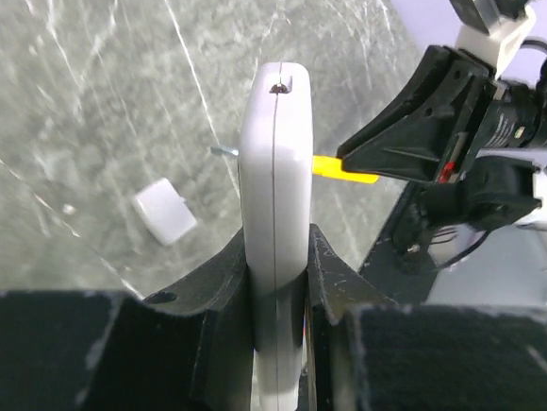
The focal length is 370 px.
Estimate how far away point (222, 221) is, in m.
0.343
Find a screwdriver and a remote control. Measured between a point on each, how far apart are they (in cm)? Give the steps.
Screwdriver: at (324, 166), depth ≈ 30.5 cm
Remote control: at (274, 194), depth ≈ 8.3 cm
Offset across the image ≈ 3.2 cm
Depth offset = 30.5 − 8.3 = 22.2 cm
Straight-line distance = √(offset across the image² + depth offset²) = √(3.2² + 22.2²) = 22.4 cm
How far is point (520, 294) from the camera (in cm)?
71.6
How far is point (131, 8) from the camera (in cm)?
32.7
